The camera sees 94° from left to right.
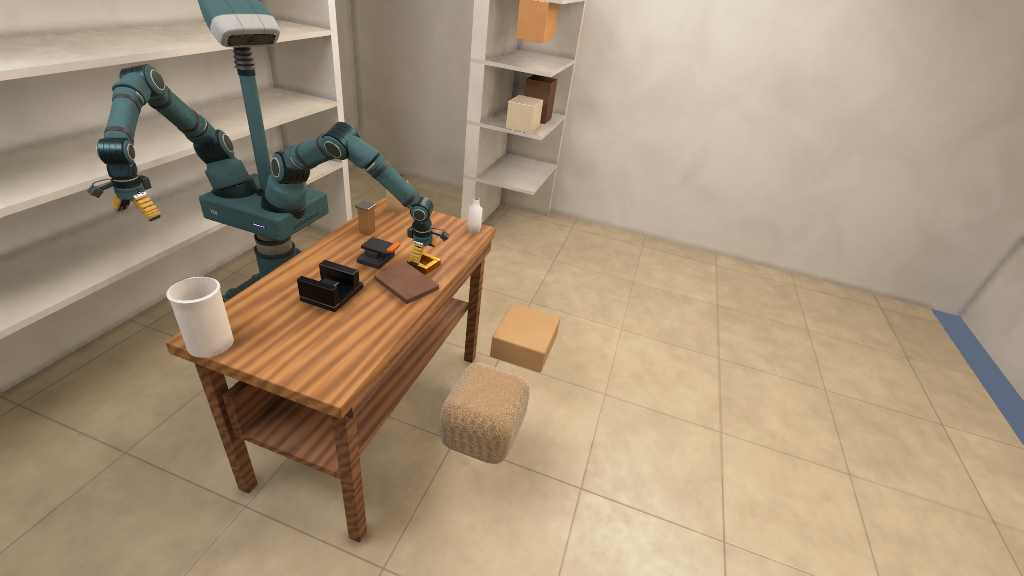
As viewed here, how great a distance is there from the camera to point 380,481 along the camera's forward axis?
6.576 feet

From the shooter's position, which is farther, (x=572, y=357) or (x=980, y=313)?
(x=980, y=313)

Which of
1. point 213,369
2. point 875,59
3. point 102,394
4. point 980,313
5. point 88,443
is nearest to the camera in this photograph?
point 213,369

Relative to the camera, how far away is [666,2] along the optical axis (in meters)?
3.264

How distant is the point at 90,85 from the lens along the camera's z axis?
84.26 inches

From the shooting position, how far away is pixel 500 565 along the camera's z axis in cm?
178.4

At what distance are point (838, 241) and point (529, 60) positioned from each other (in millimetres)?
2679

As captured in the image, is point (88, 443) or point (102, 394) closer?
point (88, 443)

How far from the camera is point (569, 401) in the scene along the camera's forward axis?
2491mm

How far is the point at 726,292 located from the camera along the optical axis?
11.657 feet

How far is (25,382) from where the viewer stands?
220.4 cm

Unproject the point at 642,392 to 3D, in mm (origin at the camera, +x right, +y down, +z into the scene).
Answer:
(704, 564, 2606)

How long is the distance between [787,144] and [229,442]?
149.30 inches

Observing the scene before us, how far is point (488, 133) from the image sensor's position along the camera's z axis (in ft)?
11.667

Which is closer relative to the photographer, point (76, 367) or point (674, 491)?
point (674, 491)

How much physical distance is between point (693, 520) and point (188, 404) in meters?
2.290

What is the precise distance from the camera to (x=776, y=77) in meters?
3.276

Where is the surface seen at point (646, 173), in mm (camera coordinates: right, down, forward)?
(1083, -922, 3886)

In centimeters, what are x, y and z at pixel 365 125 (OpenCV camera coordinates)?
(-136.8, -151.7, 450.8)

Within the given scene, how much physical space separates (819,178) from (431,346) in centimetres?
309.9

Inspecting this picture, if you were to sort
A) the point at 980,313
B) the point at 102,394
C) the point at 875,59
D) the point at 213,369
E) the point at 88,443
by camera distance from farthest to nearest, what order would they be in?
the point at 980,313
the point at 875,59
the point at 102,394
the point at 88,443
the point at 213,369

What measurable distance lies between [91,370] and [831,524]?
344.8cm

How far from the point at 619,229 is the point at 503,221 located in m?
1.017
